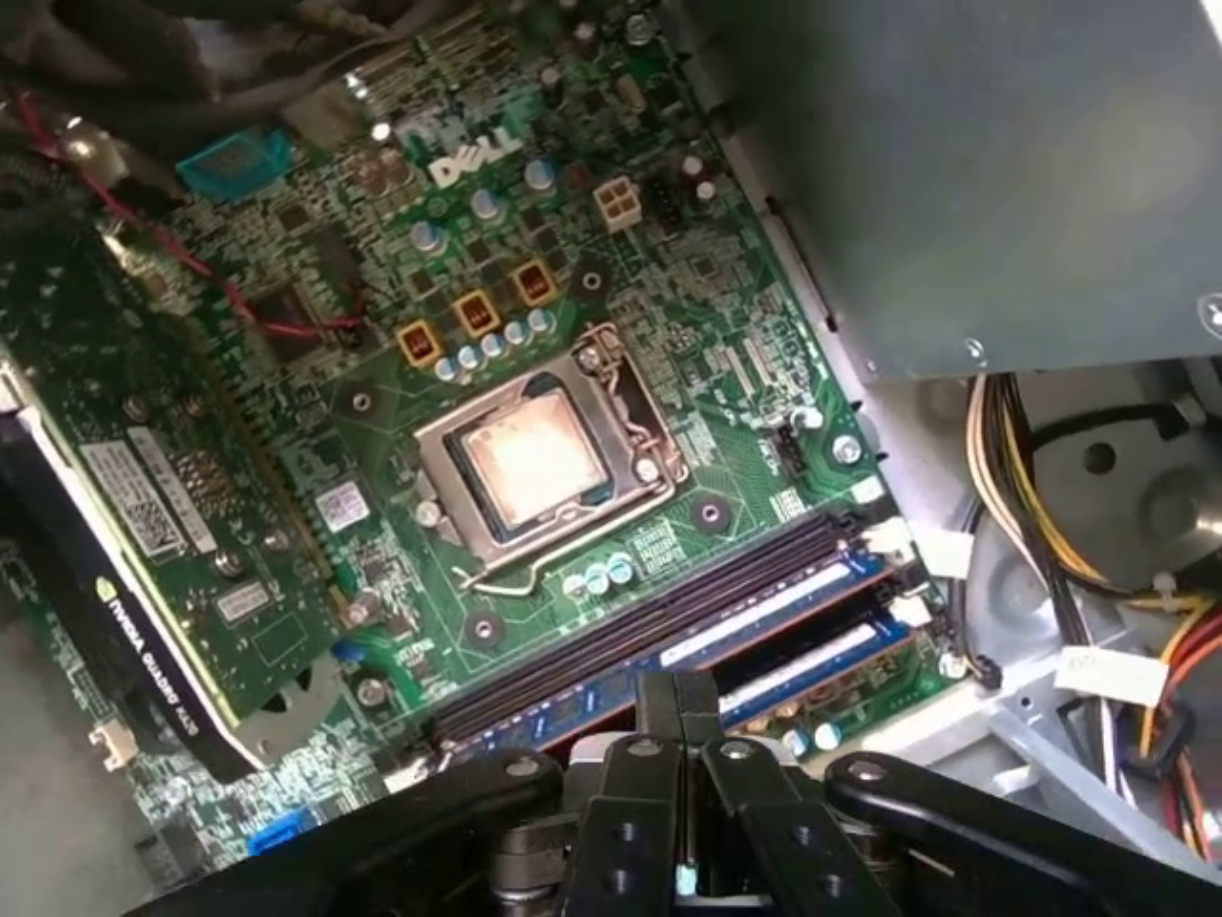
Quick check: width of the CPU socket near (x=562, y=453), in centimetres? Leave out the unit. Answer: 6.9
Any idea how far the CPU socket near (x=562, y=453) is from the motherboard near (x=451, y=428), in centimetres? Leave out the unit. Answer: 3.2
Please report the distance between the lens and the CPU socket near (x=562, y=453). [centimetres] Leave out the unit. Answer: 21.4
